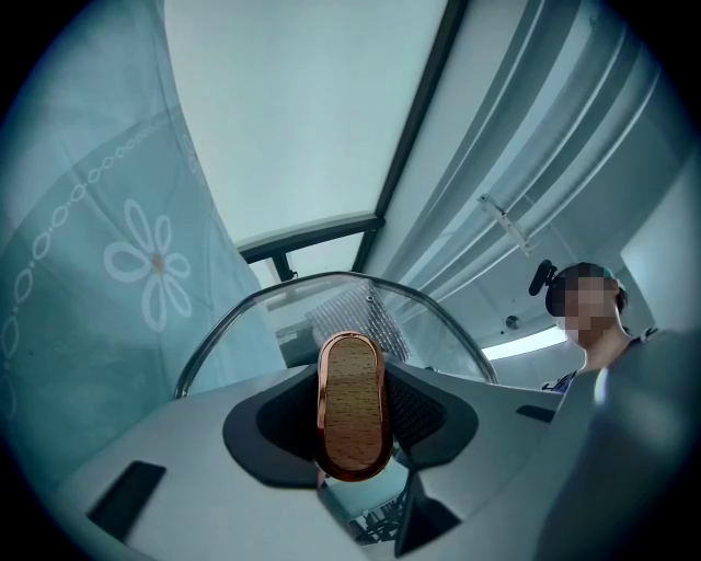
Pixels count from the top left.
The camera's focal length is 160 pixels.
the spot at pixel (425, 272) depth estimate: 1.43 meters
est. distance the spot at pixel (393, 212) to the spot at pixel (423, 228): 0.27 meters
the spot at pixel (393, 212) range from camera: 1.23 meters
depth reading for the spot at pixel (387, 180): 1.07 meters
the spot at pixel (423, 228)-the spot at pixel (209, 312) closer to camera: The spot at pixel (209, 312)
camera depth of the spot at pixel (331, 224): 1.20 meters
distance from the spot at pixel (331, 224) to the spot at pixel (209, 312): 1.09 meters
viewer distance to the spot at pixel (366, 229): 1.35 meters
